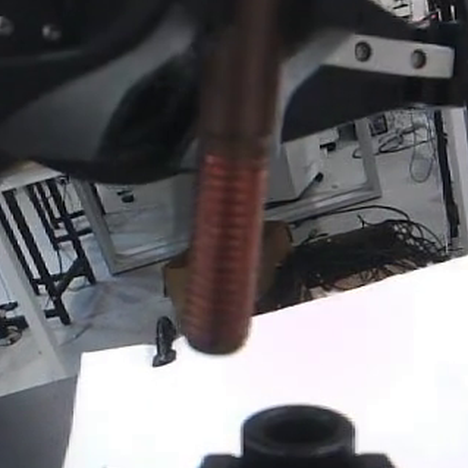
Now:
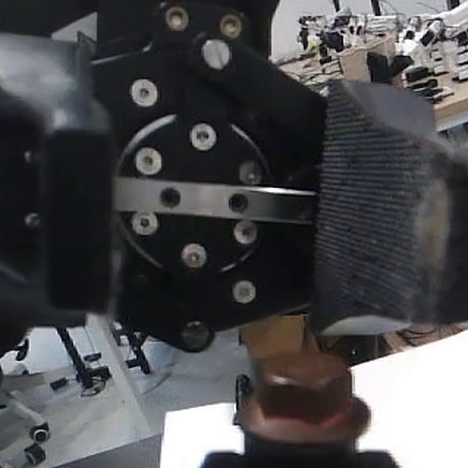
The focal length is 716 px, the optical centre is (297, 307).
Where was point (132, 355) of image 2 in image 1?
[51, 305]
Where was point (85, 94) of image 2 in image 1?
moved
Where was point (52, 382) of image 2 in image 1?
out of view
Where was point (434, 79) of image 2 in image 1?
hidden
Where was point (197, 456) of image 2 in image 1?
[113, 397]
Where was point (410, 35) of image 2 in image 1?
out of view
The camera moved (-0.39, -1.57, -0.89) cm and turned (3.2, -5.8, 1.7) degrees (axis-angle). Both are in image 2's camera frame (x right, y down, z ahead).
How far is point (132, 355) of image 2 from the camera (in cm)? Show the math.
Same point in image 1: (51, 305)
Lens distortion: small
Corrected for the turn = (51, 305) rotated by (-3.2, 5.8, -1.7) degrees = (130, 351)
Disparity in y = 351 − 355 = -4 px, too small to triangulate
Depth by eye ≈ 262.9 cm
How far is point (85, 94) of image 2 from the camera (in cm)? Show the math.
Same point in image 1: it moved, so can't triangulate
Depth by eye ≈ 12.1 cm
